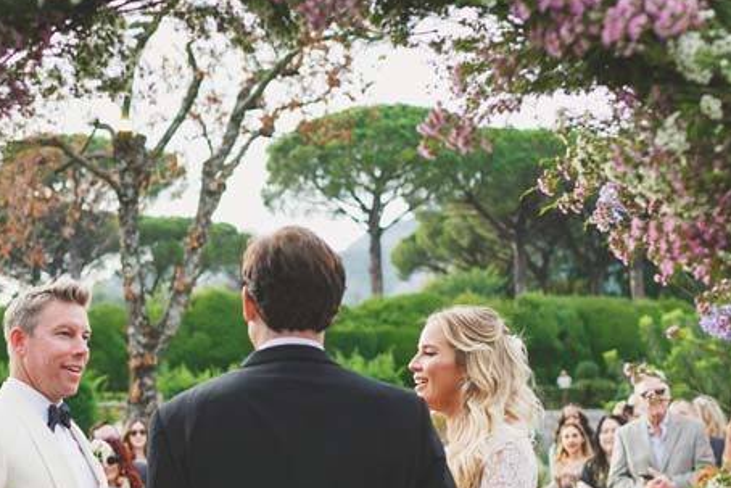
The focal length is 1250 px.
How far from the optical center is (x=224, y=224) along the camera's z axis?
63632 mm

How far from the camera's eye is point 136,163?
1336cm

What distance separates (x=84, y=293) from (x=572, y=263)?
164 feet

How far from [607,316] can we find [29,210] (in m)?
21.2

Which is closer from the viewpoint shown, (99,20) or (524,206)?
(99,20)

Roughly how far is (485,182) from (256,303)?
5100 cm

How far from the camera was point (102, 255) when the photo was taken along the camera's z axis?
192 ft

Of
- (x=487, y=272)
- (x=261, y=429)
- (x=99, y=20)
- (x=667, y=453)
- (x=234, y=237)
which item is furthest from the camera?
(x=234, y=237)

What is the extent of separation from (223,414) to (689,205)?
3.90ft

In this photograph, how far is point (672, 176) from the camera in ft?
9.67

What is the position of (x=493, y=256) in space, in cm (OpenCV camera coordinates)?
(562, 58, 5577)

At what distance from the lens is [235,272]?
61.2 metres

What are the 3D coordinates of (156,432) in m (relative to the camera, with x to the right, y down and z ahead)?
(-0.47, 0.42, 2.78)

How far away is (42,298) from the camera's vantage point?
12.5 ft

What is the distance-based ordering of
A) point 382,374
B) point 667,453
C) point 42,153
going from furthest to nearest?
point 382,374 > point 42,153 > point 667,453

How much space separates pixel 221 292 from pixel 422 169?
26302 mm

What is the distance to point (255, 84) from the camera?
1413cm

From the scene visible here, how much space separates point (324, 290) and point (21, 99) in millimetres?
1010

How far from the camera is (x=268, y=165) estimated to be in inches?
2356

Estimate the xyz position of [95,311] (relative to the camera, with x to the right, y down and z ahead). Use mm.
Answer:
(-5768, 1443, 26441)

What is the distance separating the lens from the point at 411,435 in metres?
2.77

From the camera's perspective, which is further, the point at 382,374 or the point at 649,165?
the point at 382,374

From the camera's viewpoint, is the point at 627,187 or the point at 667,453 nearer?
the point at 627,187
